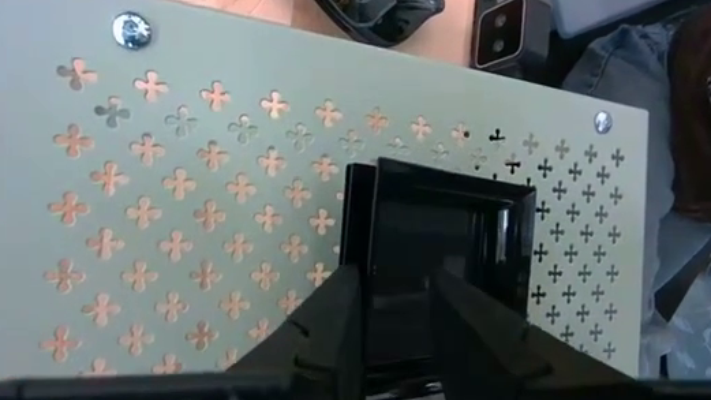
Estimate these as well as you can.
Operator: Guess how far the spot at (221, 83) is from the lens. (Unit: centimetres)
Robot: The spot at (221, 83) sits about 11.8 cm away.
Operator: How far off is the light green perforated mat seen at (112, 247) from whoever took this picture? (Unit: centimetres)
Robot: 10.6 cm from the camera.
Operator: how far is it the spot at (377, 399) to the light green perforated mat seen at (112, 247)
(Unit: centimetres)
Robot: Straight line: 7.7 cm.
